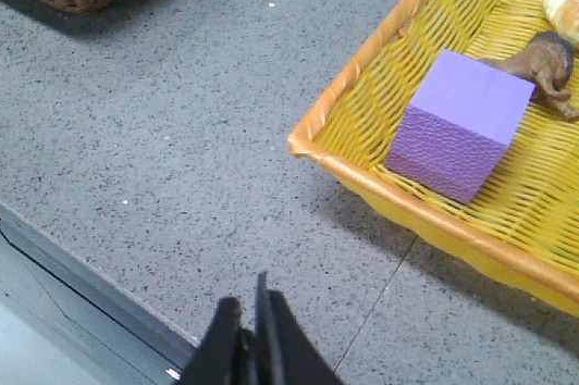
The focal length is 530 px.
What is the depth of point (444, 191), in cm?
34.7
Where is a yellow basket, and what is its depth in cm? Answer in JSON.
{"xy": [525, 232], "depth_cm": 33.7}
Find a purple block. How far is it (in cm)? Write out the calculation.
Pixel: (465, 112)
Edge pixels: (431, 187), (486, 65)
Size in the image = √((486 − 431)² + (187 − 65)²) = 134 px
Real size ≈ 8.1 cm
Depth = focal length × real size ÷ size in the image = 530 × 8.1 ÷ 134 = 32.0 cm
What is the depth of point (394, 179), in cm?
35.7
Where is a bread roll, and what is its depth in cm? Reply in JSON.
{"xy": [568, 0], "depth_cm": 41.8}
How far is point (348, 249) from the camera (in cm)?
34.7
